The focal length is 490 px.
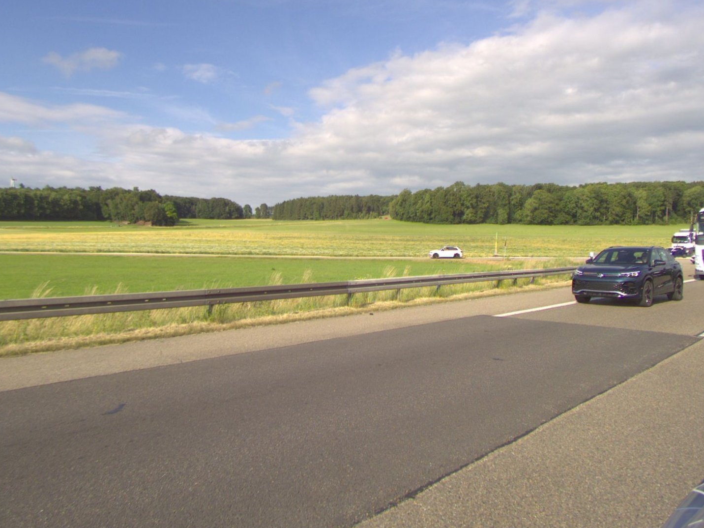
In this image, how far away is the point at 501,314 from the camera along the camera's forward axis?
39.0 feet

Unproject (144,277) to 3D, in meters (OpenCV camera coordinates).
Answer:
(-17.50, 1.06, 39.90)

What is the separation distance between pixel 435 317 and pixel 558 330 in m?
2.67

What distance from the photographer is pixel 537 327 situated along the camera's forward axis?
9717 mm

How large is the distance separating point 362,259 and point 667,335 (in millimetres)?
58049

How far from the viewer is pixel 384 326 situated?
31.7 ft

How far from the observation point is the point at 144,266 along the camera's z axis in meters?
53.4

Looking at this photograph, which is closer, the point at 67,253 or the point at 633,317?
the point at 633,317

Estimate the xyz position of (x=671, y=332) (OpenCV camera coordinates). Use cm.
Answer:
(576, 119, 934)

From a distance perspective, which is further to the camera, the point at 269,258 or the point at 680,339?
the point at 269,258

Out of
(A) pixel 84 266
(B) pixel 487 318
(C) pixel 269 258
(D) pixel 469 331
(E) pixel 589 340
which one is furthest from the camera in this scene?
(C) pixel 269 258

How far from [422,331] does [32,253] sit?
8097 cm

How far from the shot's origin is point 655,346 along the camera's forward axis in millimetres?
7901

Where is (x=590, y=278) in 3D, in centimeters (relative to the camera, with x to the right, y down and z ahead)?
(664, 40, 1424)

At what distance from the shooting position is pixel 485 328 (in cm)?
962

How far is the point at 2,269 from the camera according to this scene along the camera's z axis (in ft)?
156

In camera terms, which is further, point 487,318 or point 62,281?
point 62,281

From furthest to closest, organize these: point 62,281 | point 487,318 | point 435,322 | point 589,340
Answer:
point 62,281, point 487,318, point 435,322, point 589,340

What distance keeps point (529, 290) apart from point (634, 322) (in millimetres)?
7796

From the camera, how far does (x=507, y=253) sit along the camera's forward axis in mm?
64825

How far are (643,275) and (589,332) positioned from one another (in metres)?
5.55

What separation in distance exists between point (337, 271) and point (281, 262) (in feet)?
53.0

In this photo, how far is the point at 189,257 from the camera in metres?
68.9
